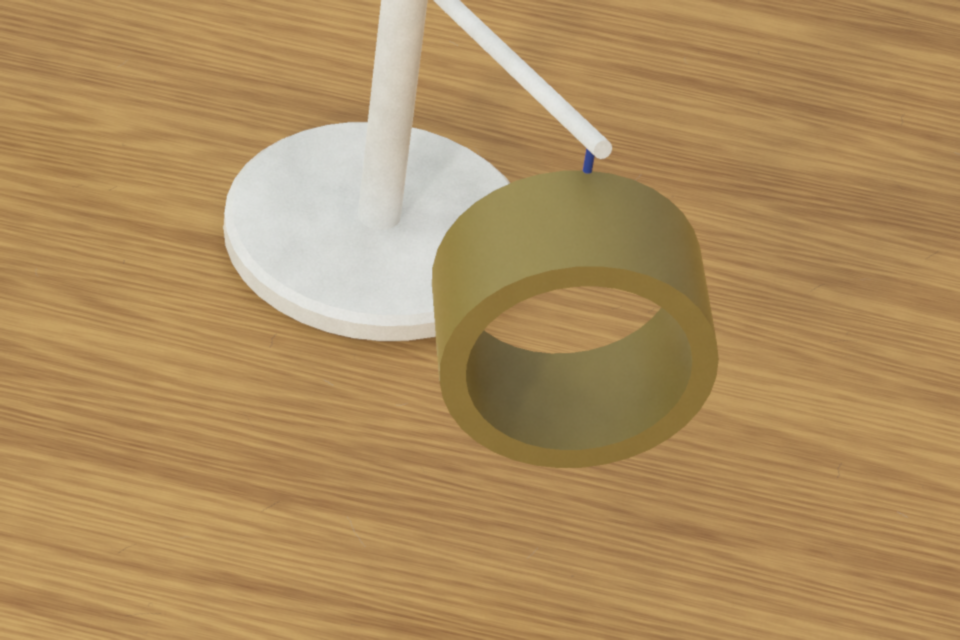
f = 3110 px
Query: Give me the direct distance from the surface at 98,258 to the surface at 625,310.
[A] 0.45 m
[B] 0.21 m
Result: B
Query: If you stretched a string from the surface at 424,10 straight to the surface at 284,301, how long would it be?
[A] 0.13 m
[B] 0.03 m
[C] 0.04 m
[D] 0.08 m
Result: A
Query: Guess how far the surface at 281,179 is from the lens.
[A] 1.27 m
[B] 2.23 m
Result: A
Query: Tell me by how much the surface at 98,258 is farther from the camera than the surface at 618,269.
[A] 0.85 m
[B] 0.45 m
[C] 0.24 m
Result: C
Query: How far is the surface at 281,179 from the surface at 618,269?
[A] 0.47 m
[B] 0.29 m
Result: B
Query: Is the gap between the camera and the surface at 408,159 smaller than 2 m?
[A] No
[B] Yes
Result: B
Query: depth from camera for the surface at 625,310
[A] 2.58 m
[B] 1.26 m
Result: B
